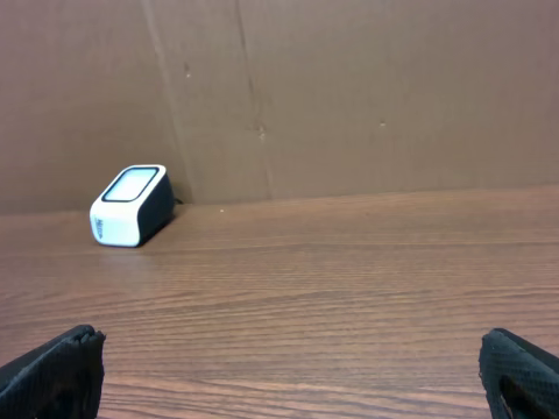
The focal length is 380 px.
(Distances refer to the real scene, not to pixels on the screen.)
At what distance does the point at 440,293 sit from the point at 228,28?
46.3cm

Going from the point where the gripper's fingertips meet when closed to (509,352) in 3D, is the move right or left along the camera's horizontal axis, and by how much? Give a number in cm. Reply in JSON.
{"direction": "right", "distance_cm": 4.6}

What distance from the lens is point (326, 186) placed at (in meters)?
0.63

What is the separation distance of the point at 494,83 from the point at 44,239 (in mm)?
747

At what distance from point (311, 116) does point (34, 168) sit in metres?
0.55

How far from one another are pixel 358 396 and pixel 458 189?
409 mm

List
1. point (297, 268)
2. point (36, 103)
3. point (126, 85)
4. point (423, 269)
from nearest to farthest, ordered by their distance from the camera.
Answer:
point (423, 269)
point (297, 268)
point (126, 85)
point (36, 103)

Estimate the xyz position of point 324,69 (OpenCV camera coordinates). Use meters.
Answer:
(0.067, -0.207, 0.554)

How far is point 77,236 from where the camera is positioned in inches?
25.38

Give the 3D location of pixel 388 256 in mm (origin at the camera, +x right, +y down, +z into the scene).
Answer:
(131, 57, 448)

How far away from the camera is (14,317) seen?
0.46 metres

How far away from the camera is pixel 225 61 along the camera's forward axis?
0.58 metres

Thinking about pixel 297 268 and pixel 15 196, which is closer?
pixel 297 268

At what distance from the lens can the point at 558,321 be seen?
31.3 centimetres

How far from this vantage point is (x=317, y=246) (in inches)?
19.43

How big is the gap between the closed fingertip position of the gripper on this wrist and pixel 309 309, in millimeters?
300

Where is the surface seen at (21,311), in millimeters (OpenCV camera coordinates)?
(-308, 122, 467)

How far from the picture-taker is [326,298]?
397 millimetres

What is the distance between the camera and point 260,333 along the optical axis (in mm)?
366

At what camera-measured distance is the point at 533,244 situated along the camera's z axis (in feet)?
1.38

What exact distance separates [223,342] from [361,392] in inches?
5.51

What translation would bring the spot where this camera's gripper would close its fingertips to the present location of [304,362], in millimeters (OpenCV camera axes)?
(17, 97, 229)

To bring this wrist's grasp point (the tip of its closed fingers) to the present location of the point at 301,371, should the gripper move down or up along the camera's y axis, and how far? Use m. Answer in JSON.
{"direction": "down", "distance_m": 0.102}

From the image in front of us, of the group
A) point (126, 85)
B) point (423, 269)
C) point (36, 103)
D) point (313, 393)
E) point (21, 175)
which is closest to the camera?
point (313, 393)

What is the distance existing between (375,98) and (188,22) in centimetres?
30.1
